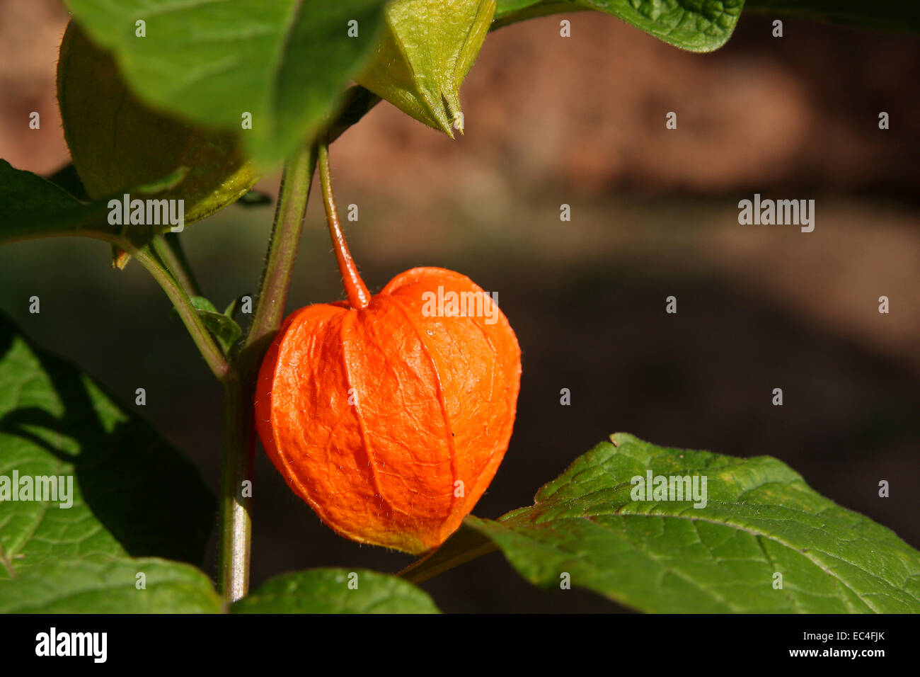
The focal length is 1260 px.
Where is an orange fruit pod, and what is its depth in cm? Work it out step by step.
Position in the image: (390, 404)
Opposite edges: (327, 158), (374, 542)
Size in the image = √((374 - 327)² + (542 - 158)²) = 387 px
Real size ≈ 7.4 cm
Distance = focal length · real size / size in the image = 1260 · 7.4 / 387 = 24.1 cm
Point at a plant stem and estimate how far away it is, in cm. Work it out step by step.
Position in the image: (248, 377)
Opposite edges: (226, 599), (303, 149)
Size in the image = √((303 - 226)² + (599 - 149)²) = 457 px
Real size ≈ 9.1 cm
Distance = focal length · real size / size in the image = 1260 · 9.1 / 457 = 25.1 cm
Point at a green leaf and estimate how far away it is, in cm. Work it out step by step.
Position in the image: (336, 594)
Opposite edges: (233, 605), (426, 594)
Size in the image = √((426 - 233)² + (605 - 594)²) = 193 px
Real size ≈ 3.2 cm
Distance = focal length · real size / size in the image = 1260 · 3.2 / 193 = 20.9 cm
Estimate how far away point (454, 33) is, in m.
0.235
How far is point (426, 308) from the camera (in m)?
0.248
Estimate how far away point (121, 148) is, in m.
0.235
